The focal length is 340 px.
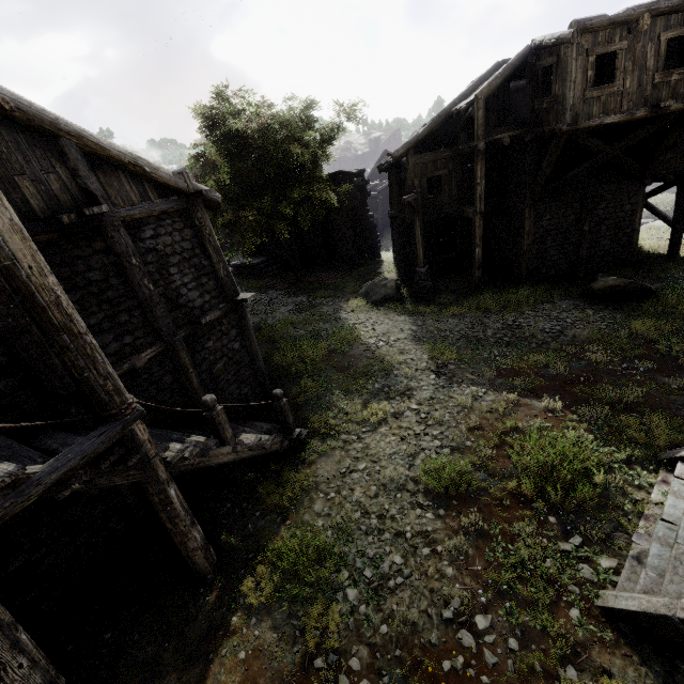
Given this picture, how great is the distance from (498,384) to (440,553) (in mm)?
5704

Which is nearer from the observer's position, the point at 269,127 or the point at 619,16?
the point at 619,16

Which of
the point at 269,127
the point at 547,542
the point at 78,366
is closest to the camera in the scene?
the point at 78,366

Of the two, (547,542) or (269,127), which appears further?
(269,127)

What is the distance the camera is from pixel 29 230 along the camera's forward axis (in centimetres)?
581

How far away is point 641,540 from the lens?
582 cm

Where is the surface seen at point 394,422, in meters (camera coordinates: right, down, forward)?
(1.50, 2.28, 9.67)

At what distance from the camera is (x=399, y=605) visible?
222 inches

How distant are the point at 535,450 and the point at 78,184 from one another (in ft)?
35.0

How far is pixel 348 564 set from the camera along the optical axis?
636cm

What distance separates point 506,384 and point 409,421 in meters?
3.28

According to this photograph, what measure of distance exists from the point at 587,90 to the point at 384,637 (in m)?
16.9

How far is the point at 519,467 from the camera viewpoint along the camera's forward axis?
24.9 feet

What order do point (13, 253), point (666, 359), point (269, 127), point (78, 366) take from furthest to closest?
point (269, 127), point (666, 359), point (78, 366), point (13, 253)

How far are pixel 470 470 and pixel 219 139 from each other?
20.2m

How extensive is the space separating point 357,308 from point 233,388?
861 centimetres

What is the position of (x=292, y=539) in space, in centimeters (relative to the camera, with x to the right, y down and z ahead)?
(-102, 406, 704)

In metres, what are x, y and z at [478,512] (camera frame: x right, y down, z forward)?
(2.72, 3.41, 6.84)

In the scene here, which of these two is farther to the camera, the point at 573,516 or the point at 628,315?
the point at 628,315

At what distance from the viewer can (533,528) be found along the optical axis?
20.7 ft

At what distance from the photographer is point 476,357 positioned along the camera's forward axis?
39.6 feet

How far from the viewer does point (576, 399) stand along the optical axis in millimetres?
9211

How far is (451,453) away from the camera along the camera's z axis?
8305mm
